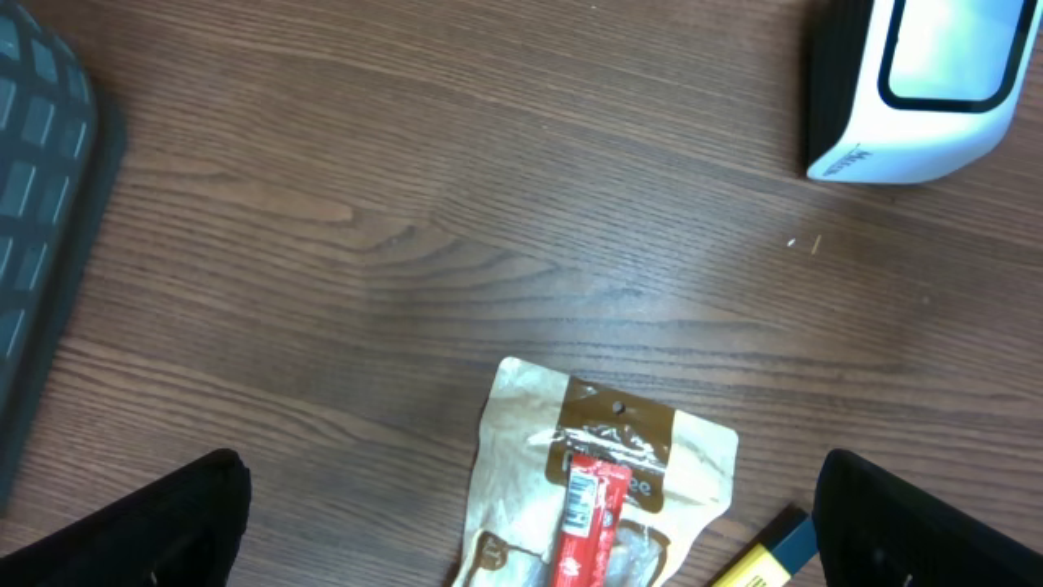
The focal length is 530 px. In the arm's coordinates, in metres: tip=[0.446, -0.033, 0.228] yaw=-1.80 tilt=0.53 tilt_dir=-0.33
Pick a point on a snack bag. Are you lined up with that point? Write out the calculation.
Snack bag: pixel (556, 416)
Spot straight below the gripper: (501, 376)
Offset right in the image ≈ 0.033 m
Offset up in the image ≈ -0.023 m
Image right, in the arm's axes = (cos(yaw), sin(yaw)) = (cos(-1.80), sin(-1.80)) = (-0.227, -0.974)
Image up, in the arm's axes = (-sin(yaw), cos(yaw)) = (0.974, -0.227)
Move = offset right · image right + offset up · image up = 0.033 · (-0.227, -0.974) + (-0.023) · (0.974, -0.227) = (-0.030, -0.027) m
New position = tip + move = (0.446, -0.033) + (-0.030, -0.027) = (0.416, -0.060) m
Length of the move = √((-0.030)² + (-0.027)²) = 0.040 m
Lined up (within 0.02 m)? 0.040 ≥ 0.02, so no
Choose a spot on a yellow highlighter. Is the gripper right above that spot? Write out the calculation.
Yellow highlighter: pixel (779, 560)
Spot straight below the gripper: (501, 376)
Offset right in the image ≈ 0.167 m
Offset up in the image ≈ -0.108 m
Image right, in the arm's axes = (cos(yaw), sin(yaw)) = (cos(-1.80), sin(-1.80)) = (-0.227, -0.974)
Image up, in the arm's axes = (-sin(yaw), cos(yaw)) = (0.974, -0.227)
Move = offset right · image right + offset up · image up = 0.167 · (-0.227, -0.974) + (-0.108) · (0.974, -0.227) = (-0.143, -0.138) m
New position = tip + move = (0.446, -0.033) + (-0.143, -0.138) = (0.303, -0.171) m
Length of the move = √((-0.143)² + (-0.138)²) = 0.199 m
Lined up (within 0.02 m)? 0.199 ≥ 0.02, so no
